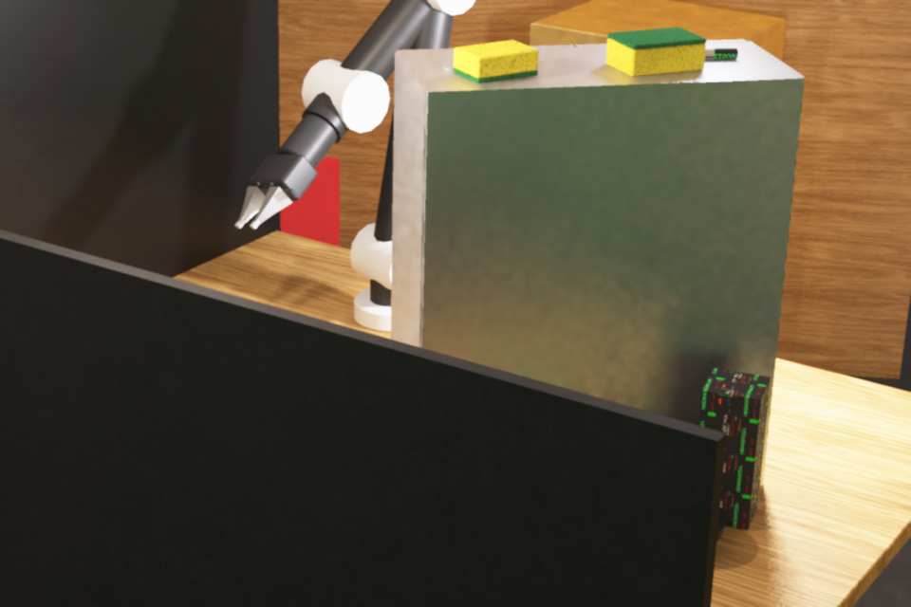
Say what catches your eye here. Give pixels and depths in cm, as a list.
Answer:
- box (746, 432): 234.1 cm
- sponge (656, 51): 227.4 cm

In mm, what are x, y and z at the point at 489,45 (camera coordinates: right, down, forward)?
(42, -319, 2269)

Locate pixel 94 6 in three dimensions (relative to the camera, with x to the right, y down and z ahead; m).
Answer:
(-0.560, -0.461, 2.844)

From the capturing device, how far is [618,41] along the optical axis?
2291 mm

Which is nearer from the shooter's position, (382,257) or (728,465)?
(728,465)

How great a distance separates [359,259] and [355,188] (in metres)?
2.089

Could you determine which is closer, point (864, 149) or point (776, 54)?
point (776, 54)

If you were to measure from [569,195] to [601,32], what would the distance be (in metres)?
1.973

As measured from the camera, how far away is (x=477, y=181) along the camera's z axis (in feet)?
7.363

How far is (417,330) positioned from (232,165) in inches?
39.93

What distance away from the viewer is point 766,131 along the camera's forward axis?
7.570 ft

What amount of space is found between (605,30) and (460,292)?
2030mm

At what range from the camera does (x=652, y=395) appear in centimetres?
241.5

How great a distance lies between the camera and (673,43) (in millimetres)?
2280

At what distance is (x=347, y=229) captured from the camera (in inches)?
200.36

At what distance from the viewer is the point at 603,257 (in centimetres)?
232.2

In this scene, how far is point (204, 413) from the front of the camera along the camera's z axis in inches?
81.15

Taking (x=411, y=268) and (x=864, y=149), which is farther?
(x=864, y=149)
